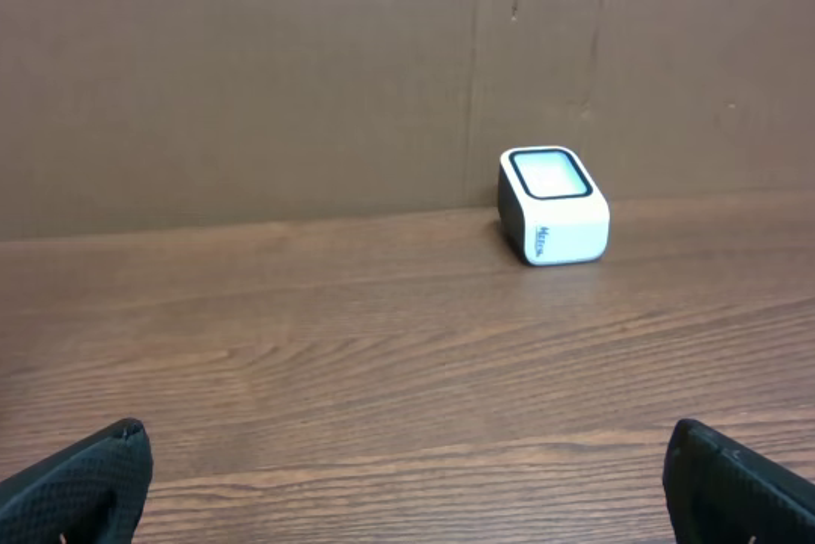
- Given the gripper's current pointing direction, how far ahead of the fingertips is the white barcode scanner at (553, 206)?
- 0.390 metres
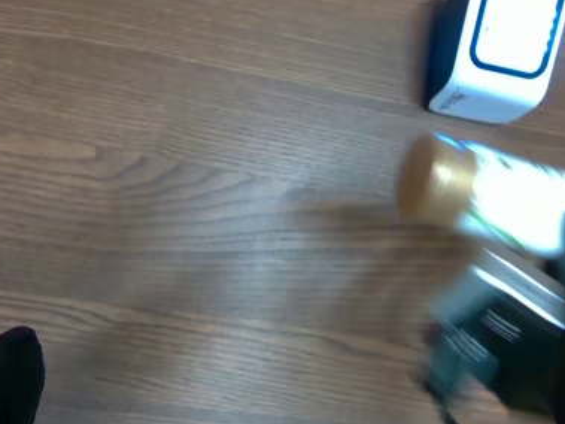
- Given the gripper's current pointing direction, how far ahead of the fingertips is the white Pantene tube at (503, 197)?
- 0.165 metres
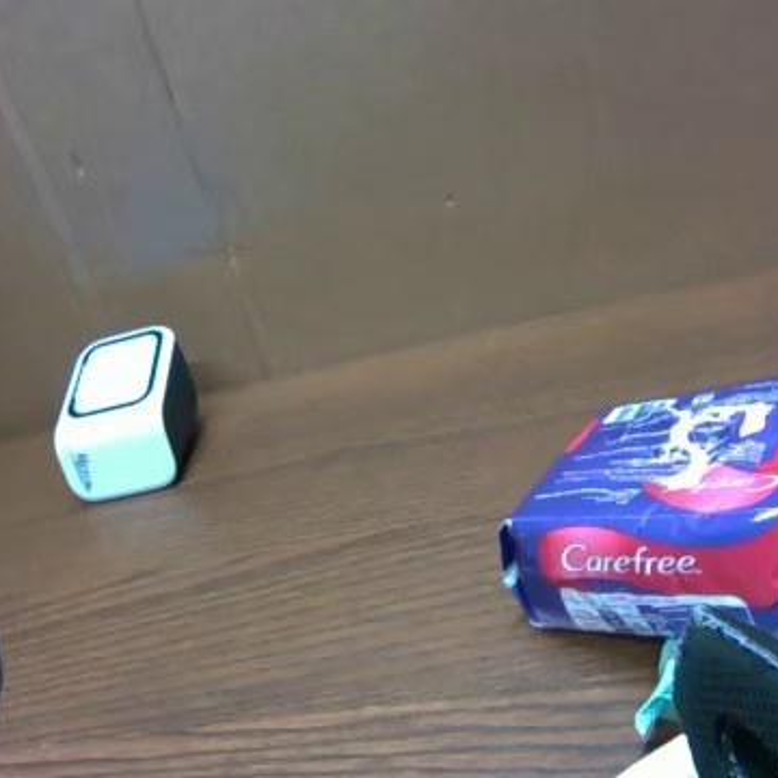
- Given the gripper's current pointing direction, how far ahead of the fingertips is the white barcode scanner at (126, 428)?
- 0.384 metres
